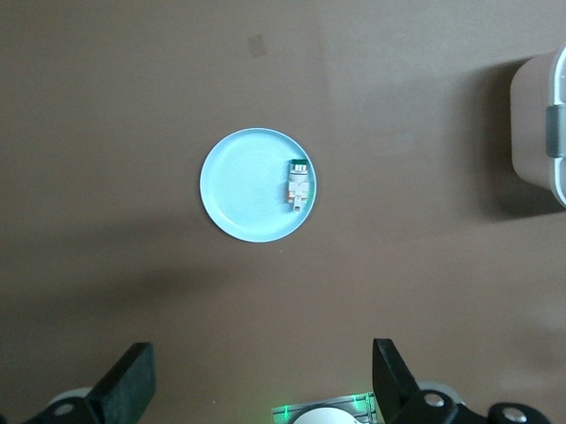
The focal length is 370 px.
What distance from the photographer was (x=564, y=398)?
0.70m

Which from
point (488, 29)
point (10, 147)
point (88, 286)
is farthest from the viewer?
point (88, 286)

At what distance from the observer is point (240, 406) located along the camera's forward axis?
70.4 cm

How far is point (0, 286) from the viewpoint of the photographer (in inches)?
25.41

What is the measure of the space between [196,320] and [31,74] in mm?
475

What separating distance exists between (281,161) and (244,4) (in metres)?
0.24

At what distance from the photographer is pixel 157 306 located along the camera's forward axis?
2.149ft

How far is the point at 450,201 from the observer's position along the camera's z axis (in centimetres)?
61.5

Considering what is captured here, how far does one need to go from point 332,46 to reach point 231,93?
6.66 inches

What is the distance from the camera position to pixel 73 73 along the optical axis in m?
0.57

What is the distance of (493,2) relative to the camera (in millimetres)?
545

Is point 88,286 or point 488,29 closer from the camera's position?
point 488,29

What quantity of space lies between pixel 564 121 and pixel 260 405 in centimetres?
66.6

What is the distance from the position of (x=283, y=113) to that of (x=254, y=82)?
2.51 inches

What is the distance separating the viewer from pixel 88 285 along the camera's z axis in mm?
646

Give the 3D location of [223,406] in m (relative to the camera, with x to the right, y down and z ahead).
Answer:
(-0.113, 0.369, 0.703)

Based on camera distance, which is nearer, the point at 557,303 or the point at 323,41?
the point at 323,41

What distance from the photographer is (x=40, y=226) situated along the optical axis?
62.2 centimetres

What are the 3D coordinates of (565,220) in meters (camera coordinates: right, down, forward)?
(0.484, 0.014, 0.622)

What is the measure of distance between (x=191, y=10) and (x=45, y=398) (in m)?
0.74

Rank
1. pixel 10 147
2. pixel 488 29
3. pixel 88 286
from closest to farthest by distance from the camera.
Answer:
pixel 488 29 → pixel 10 147 → pixel 88 286

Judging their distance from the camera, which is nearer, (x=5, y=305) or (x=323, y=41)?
(x=323, y=41)

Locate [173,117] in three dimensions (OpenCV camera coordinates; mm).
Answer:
(-172, -148, 583)
